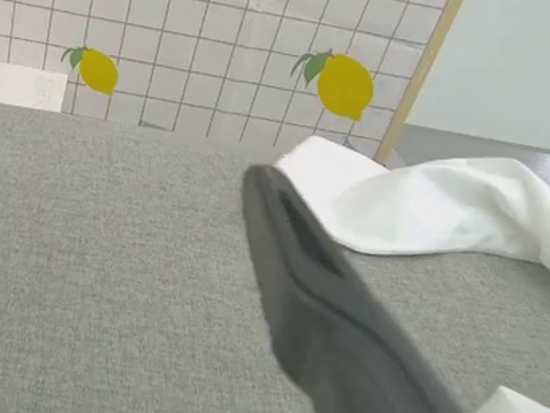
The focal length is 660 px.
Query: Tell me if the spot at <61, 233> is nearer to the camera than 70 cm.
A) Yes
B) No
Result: A
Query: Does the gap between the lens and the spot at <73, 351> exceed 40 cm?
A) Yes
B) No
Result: B
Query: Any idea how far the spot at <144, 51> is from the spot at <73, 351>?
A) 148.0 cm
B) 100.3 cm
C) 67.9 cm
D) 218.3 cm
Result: C
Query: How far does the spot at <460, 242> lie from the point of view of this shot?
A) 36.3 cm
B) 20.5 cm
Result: A
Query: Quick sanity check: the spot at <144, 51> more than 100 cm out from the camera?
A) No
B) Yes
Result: A
